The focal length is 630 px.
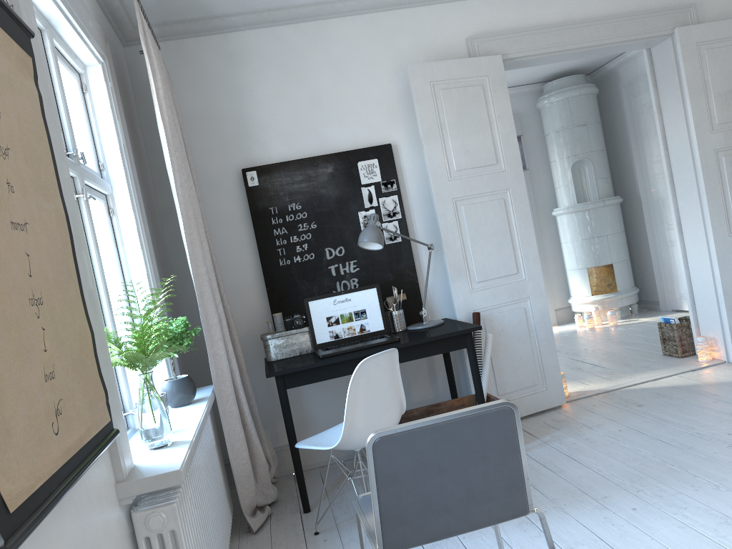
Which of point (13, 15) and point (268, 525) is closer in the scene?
point (13, 15)

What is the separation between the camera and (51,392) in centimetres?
135

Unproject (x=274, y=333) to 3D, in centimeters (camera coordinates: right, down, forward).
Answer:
(-52, 27, 361)

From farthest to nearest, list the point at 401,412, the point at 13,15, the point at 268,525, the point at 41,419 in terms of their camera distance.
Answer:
the point at 268,525, the point at 401,412, the point at 13,15, the point at 41,419

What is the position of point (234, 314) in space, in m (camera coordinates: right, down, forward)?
(-0.81, 0.17, 3.92)

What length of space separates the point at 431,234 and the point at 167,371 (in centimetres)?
191

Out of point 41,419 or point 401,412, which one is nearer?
point 41,419

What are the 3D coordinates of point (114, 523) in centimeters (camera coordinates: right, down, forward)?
(-68, 64, 170)

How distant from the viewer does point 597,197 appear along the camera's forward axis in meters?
6.95

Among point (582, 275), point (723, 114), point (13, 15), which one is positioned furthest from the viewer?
point (582, 275)

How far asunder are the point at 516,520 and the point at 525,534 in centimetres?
14

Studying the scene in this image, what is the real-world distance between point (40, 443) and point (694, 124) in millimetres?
4453

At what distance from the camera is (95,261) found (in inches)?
95.4

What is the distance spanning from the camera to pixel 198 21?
377cm

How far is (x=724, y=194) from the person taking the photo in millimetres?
4382

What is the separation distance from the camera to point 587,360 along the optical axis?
538 centimetres

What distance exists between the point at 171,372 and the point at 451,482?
1.76 m

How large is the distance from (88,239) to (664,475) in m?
2.67

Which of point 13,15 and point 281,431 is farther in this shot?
point 281,431

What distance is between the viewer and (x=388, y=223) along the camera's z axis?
13.2 ft

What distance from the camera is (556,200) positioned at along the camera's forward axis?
24.1ft

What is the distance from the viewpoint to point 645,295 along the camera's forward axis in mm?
7389

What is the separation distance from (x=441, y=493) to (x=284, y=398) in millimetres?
1656
